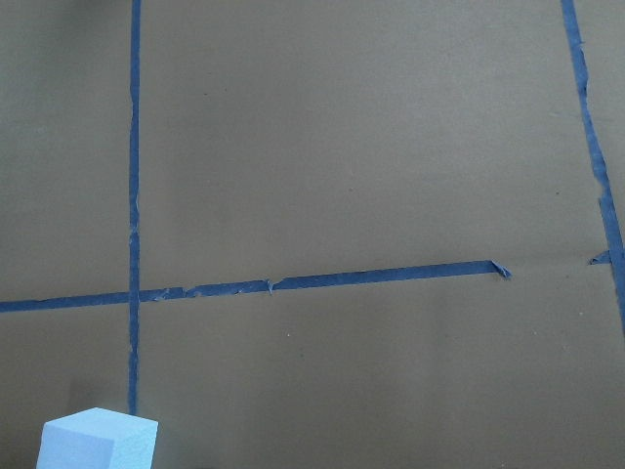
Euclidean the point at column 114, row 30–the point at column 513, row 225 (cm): 42.8
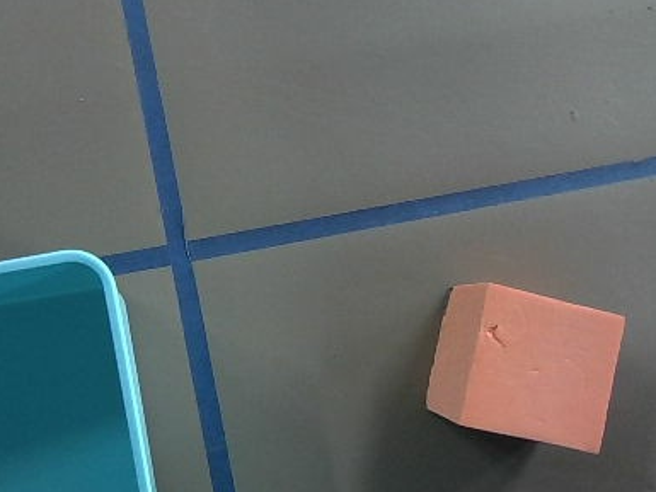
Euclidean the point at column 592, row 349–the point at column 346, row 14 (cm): 19.7
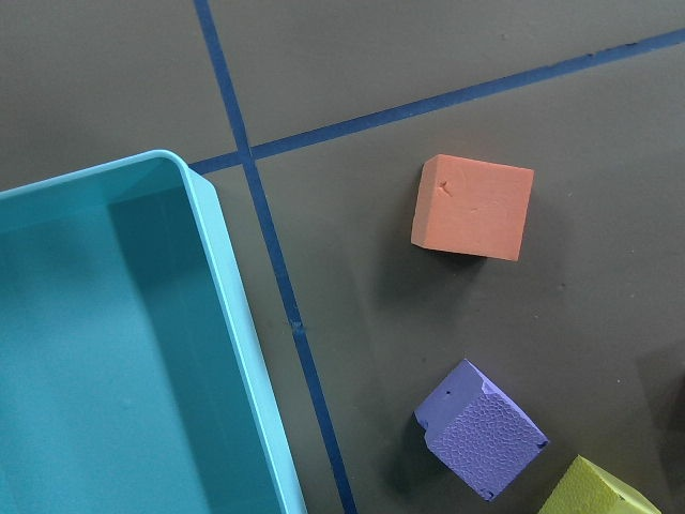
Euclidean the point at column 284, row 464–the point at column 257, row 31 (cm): 30.8
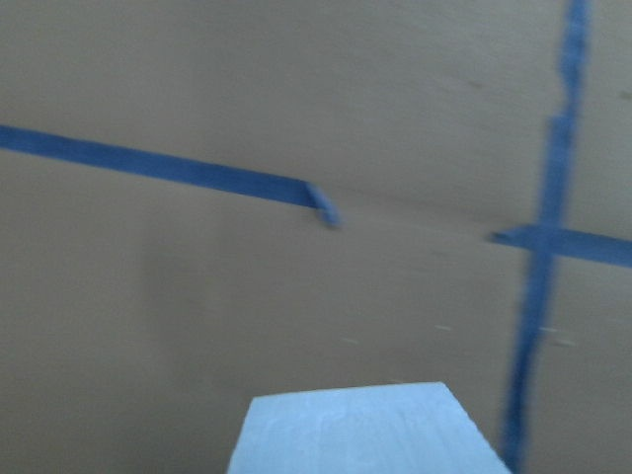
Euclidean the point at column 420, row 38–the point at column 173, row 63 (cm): 9.8
